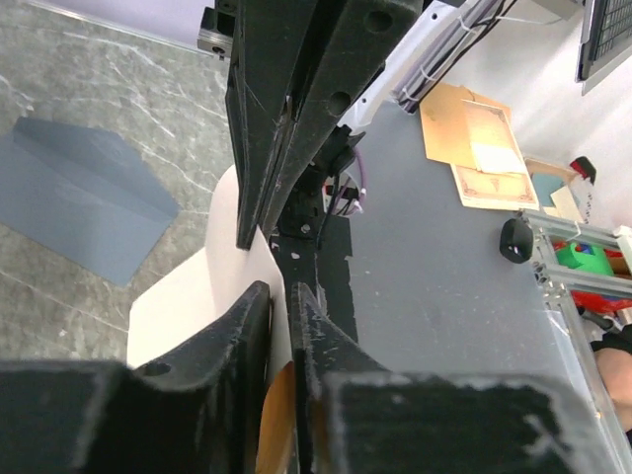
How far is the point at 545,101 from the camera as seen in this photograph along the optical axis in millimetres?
1203

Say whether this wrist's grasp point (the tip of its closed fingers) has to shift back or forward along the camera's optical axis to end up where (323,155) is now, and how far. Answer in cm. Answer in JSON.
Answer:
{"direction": "forward", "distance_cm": 38.1}

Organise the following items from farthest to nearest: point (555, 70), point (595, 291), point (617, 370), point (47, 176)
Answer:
point (555, 70) > point (595, 291) > point (617, 370) > point (47, 176)

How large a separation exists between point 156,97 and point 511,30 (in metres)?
0.81

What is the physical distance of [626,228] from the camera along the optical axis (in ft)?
3.06

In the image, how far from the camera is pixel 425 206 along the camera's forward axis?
746 millimetres

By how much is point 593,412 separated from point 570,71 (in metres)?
0.85

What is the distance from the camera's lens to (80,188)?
499mm

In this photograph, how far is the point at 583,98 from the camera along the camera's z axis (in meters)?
1.21

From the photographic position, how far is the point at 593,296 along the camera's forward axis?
922 millimetres

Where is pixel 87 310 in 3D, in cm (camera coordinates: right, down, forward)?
(-24.2, 7.8, 43.7)

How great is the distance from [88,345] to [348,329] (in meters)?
0.30

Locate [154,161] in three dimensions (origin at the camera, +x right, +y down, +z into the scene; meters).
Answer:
(-0.217, -0.101, 0.561)

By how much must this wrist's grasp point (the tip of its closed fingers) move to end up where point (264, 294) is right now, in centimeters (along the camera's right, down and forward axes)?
(-0.3, -0.1, -2.1)

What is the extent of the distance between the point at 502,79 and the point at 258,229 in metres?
1.13

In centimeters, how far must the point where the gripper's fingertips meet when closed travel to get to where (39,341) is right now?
37.6

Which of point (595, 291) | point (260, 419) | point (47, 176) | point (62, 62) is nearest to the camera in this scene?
point (260, 419)

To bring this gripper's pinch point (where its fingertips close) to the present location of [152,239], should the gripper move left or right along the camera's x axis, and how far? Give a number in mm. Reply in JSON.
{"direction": "left", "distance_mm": 185}

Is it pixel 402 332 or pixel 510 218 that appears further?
pixel 510 218

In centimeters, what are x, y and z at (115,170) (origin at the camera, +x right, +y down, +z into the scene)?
(-25.6, -8.5, 52.9)

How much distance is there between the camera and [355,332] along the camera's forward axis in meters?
0.56

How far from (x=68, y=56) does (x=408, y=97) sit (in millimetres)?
596

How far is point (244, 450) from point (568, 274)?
2.850 ft

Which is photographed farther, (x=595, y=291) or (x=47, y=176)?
(x=595, y=291)

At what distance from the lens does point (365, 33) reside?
0.422 ft

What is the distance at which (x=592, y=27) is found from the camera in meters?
0.58

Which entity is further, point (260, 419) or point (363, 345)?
point (363, 345)
